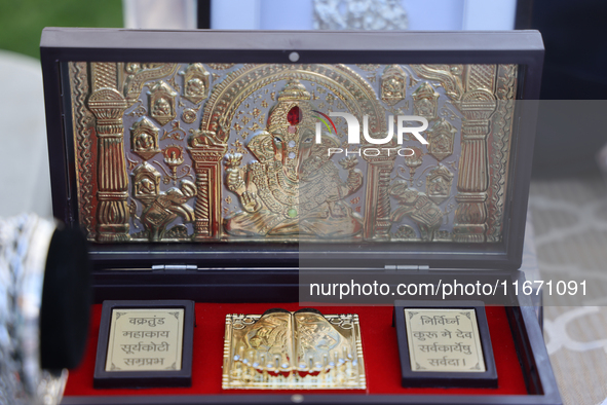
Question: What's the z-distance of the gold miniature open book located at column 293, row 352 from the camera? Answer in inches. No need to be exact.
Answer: ~17 inches

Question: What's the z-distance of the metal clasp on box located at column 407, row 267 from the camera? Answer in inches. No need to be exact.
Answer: ~18 inches

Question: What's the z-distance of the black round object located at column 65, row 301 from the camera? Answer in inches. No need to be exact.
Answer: ~14 inches

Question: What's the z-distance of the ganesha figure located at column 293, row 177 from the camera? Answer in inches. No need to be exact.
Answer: ~18 inches

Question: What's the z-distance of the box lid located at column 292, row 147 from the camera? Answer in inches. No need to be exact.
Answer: ~18 inches

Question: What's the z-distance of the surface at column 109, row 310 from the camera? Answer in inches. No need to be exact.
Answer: ~17 inches

